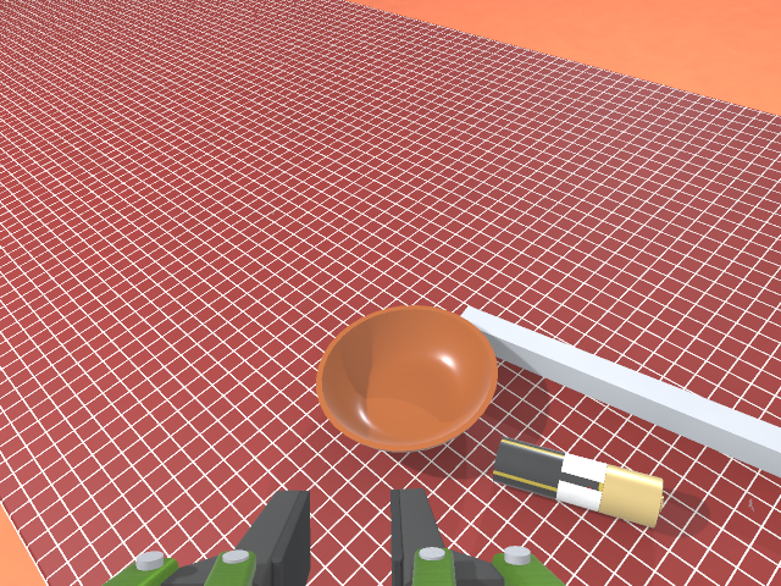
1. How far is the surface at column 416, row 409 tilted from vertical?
about 90°
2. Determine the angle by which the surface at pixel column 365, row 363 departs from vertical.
about 49°
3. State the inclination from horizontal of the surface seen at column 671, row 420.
about 90°
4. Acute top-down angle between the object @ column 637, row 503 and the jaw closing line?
about 23°
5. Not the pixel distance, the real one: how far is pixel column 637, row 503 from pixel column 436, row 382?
about 12 centimetres
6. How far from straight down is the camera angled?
about 46°
